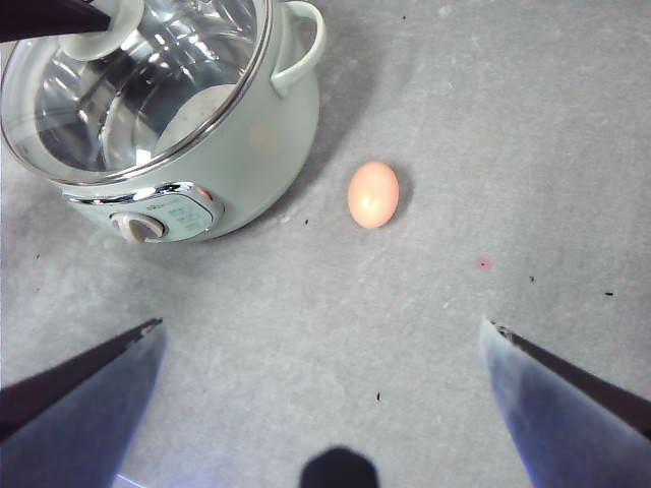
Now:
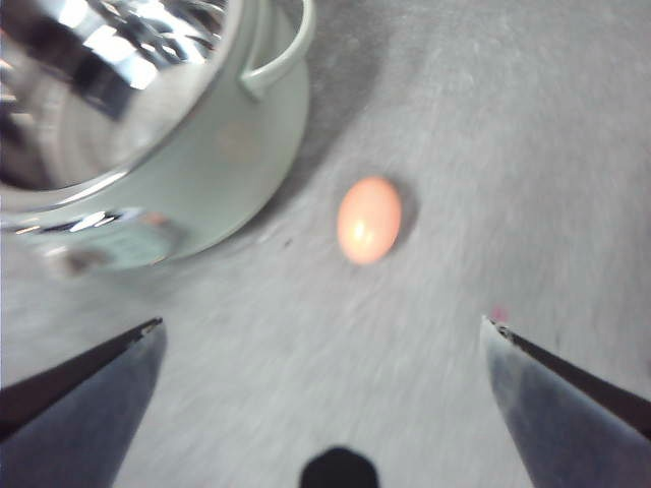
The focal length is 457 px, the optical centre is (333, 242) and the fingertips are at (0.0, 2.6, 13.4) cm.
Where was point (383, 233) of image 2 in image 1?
[385, 203]
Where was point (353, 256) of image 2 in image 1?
[362, 223]
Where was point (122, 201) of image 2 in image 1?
[174, 177]
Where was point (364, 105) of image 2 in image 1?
[364, 110]
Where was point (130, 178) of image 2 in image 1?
[181, 157]
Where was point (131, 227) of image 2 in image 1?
[184, 198]
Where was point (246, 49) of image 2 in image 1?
[274, 57]
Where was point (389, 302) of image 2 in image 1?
[392, 261]
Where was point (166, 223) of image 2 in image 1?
[211, 197]
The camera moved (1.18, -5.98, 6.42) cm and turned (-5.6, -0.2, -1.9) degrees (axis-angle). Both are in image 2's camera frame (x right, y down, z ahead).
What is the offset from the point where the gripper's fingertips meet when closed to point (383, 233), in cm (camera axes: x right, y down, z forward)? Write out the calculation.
Same point in image 1: (385, 203)
Lens distortion: small
Without the rotation = (385, 203) rotated by (5.6, 0.2, 1.9) degrees = (389, 159)
Parallax in y = 159 - 233 = -74 px
Pixels from centre = 159 - 242 = -83 px
Depth = (focal length × move down - pixels from centre × move ahead) / parallax = (457 × (-5.98) - (-83) × 6.42) / (-74) = (-2732.86 - (-532.86)) / (-74) = -2200 / (-74) = 29.7 cm
Right of the camera = (x - centre x) × depth / focal length = (383 - 333) × 29.7 / 457 = 3.2 cm
Down from the camera = (y - centre y) × depth / focal length = (233 - 242) × 29.7 / 457 = -0.6 cm
Offset = (right, down, depth) - fingertips = (3.2, -0.6, 29.7) - (0.0, 2.6, 13.4) = (3.2, -3.2, 16.3) cm
Would closing now pinch that exact spot? no
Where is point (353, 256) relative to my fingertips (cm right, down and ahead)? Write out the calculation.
Same point in image 1: (362, 223)
Lens distortion: small
Without the rotation = (362, 223) rotated by (5.6, 0.2, 1.9) degrees = (365, 179)
Parallax in y = 179 - 256 = -77 px
Pixels from centre = 179 - 242 = -63 px
Depth = (focal length × move down - pixels from centre × move ahead) / parallax = (457 × (-5.98) - (-63) × 6.42) / (-77) = (-2732.86 - (-404.46)) / (-77) = -2328.4 / (-77) = 30.2 cm
Right of the camera = (x - centre x) × depth / focal length = (353 - 333) × 30.2 / 457 = 1.3 cm
Down from the camera = (y - centre y) × depth / focal length = (256 - 242) × 30.2 / 457 = 0.9 cm
Offset = (right, down, depth) - fingertips = (1.3, 0.9, 30.2) - (0.0, 2.6, 13.4) = (1.3, -1.7, 16.8) cm
Would closing now pinch that exact spot? no
